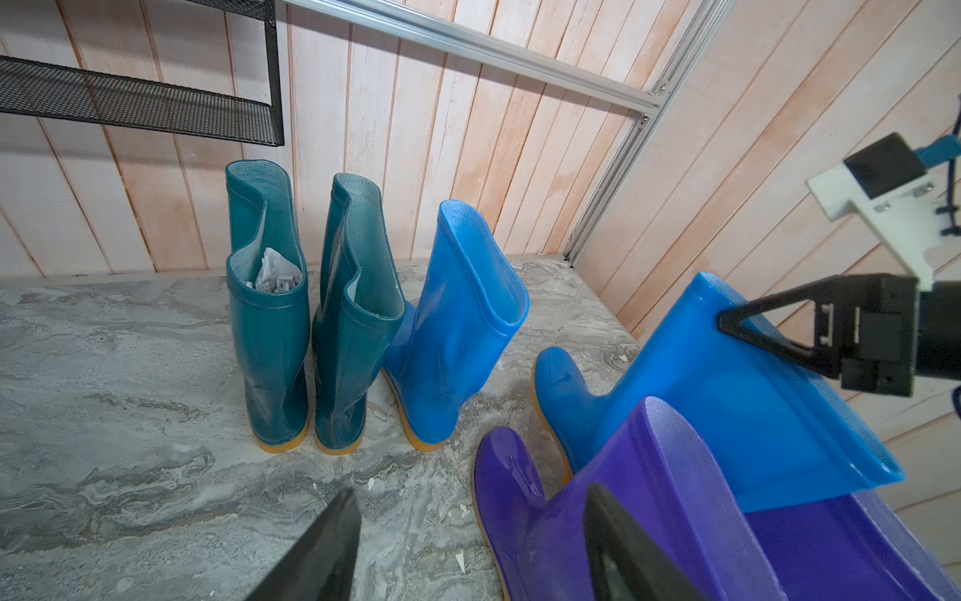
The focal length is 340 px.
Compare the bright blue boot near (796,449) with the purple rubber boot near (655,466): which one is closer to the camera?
The purple rubber boot.

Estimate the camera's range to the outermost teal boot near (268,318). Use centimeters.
23 cm.

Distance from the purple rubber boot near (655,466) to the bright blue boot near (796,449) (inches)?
5 in.

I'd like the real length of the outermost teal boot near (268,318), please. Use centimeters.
29 cm.

